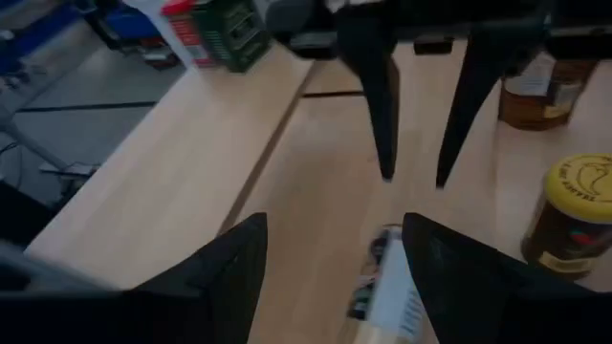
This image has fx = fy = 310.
how far do the fingers have to go forward to get to the jar at pixel (568,237)
(in mm) Tell me briefly.
87 millimeters.

Where is the yellow lid at pixel (579,178) left-right relative to the gripper fingers, and how far? (in mm) Tell me briefly.
Should be 161 millimeters to the right.

Operator question: how far should I jog the arm left/right and up/down to center on the jar at pixel (568,237)? (in mm) Reply in plain English.
Needs 168 millimeters to the right and 57 millimeters down to point at the jar at pixel (568,237).

Does the TCP fall short of the yellow lid at pixel (579,178) after 200 millimeters along its heading?
no

